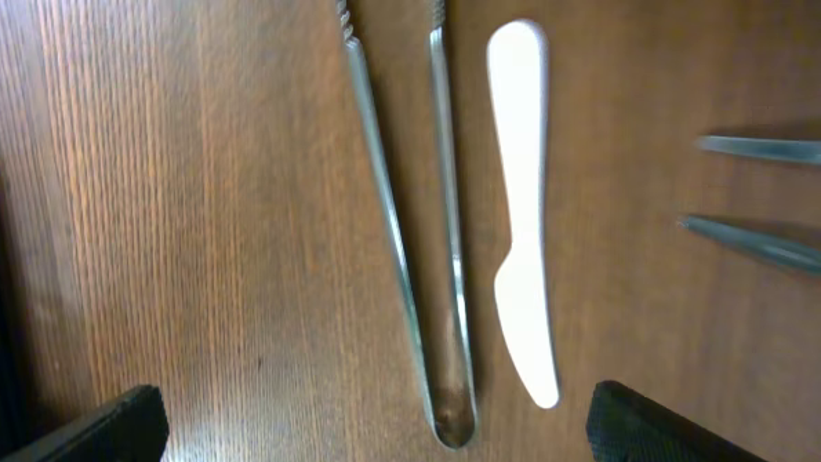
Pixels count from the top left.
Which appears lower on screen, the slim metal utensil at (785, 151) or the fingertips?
the fingertips

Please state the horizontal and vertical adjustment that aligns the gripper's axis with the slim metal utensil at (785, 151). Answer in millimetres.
right: 185mm, up: 24mm

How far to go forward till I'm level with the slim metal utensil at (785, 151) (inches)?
roughly 5.2in

